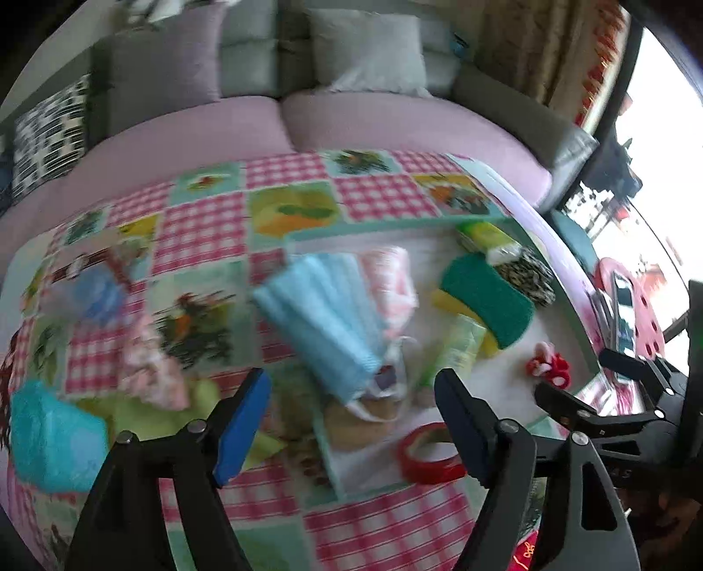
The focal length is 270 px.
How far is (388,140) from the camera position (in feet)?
1.55

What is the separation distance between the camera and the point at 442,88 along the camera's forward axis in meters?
0.81

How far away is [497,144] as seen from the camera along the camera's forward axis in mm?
578

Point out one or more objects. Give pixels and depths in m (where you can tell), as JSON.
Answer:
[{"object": "turquoise cloth", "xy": [48, 435]}, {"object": "lime-green cloth", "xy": [145, 413], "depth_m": 0.165}, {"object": "mask", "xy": [324, 316], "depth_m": 0.161}]

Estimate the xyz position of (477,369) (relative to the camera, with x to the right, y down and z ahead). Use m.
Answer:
(0.115, 0.061, 0.220)

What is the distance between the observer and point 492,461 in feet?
0.20

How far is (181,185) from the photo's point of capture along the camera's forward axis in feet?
1.08

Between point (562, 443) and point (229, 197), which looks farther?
point (229, 197)

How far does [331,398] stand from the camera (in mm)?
183

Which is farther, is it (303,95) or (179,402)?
(303,95)

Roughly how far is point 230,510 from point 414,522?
13.8 centimetres

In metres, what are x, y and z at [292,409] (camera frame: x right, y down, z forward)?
(-0.045, 0.083, 0.194)

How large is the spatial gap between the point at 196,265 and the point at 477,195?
0.41 meters

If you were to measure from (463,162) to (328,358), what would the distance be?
1.588ft

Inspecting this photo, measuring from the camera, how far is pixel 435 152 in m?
0.47

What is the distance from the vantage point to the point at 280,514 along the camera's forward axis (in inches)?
5.79

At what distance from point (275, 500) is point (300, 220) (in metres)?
0.28

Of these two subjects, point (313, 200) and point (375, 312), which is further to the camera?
point (313, 200)
